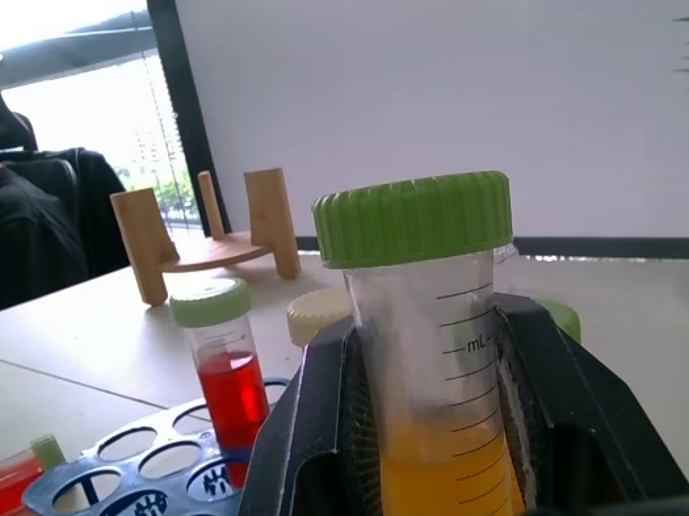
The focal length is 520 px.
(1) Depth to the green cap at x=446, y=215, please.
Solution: 7.9 cm, roughly.
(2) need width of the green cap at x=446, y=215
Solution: I'd say 1.3 cm.
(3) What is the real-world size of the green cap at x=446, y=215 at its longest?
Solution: It's about 3.2 cm long.
